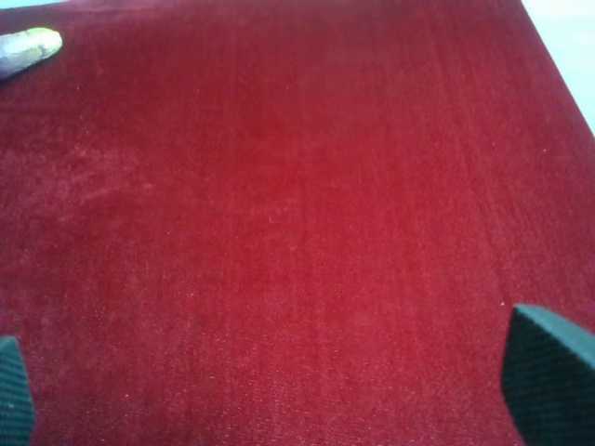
Query: In this image, is the surface at [200, 85] over 20 cm away from the camera? Write 1 for yes and 0 for no.
Result: 1
Query: how far behind the surface at [510, 267], depth-wise, is the surface at [54, 121]? Report lengths in cm. Number only.
Result: 8.6
Query: How far from the camera would you say the surface at [431, 410] is? Report lengths in cm. Number only.
Result: 35.7
